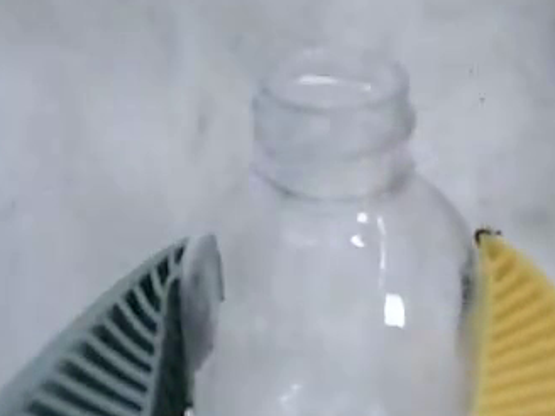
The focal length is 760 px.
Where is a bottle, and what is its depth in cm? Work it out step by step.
Location: (334, 377)
Edges: (222, 295), (474, 300)
Apparent size = √((474 − 222)² + (300 − 295)²) = 252 px
Actual size ≈ 3.6 cm
Distance = focal length × actual size ÷ apparent size = 760 × 3.6 ÷ 252 = 10.9 cm
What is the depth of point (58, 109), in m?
0.17
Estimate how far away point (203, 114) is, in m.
0.17
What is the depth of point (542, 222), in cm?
18.5
